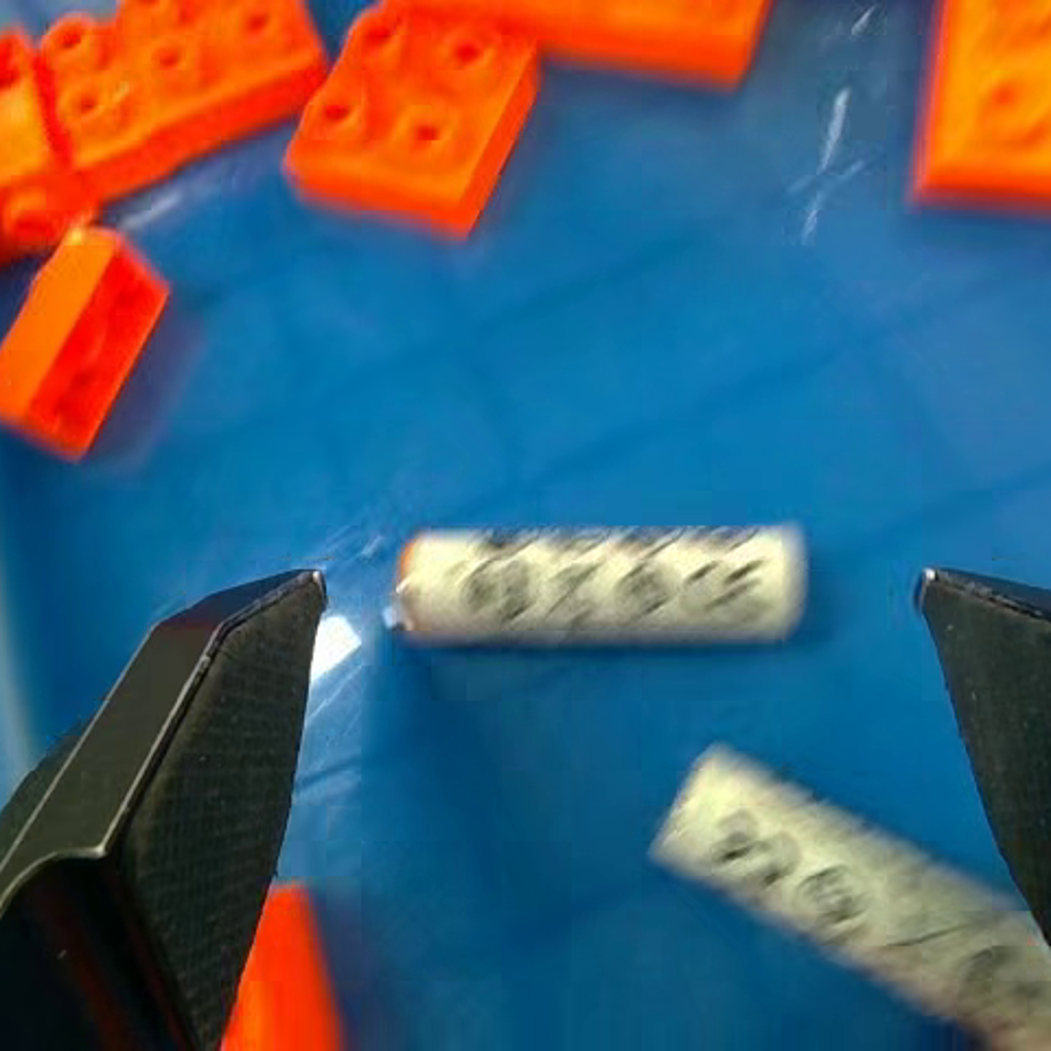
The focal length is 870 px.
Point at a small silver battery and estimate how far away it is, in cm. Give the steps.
Position in the image: (868, 901)
Edges: (865, 970), (930, 854)
Span in pixels = √((930 - 865)² + (970 - 854)²) = 133 px
Actual span ≈ 1.5 cm
Depth = focal length · actual span / span in pixels = 870 · 1.5 / 133 = 9.8 cm
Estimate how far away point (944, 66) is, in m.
0.13
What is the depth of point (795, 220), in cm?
13.3
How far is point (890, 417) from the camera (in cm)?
12.1
